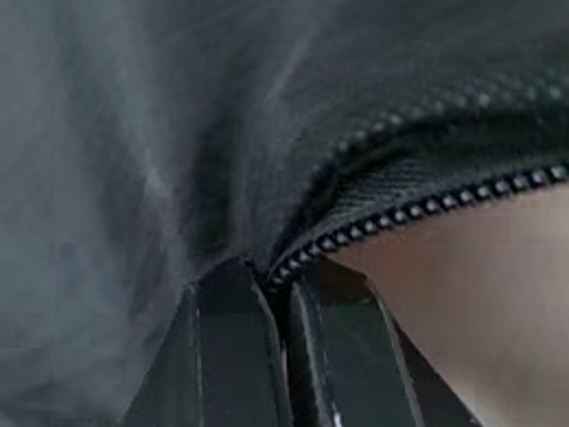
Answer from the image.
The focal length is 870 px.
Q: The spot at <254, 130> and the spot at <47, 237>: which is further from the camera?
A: The spot at <47, 237>
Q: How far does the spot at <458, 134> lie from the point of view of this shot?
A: ~8.1 cm
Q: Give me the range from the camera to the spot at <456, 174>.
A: ~8.0 cm
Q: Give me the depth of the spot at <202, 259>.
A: ~10.3 cm
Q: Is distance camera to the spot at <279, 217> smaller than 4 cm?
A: No
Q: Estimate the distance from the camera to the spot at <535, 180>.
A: ~8.0 cm
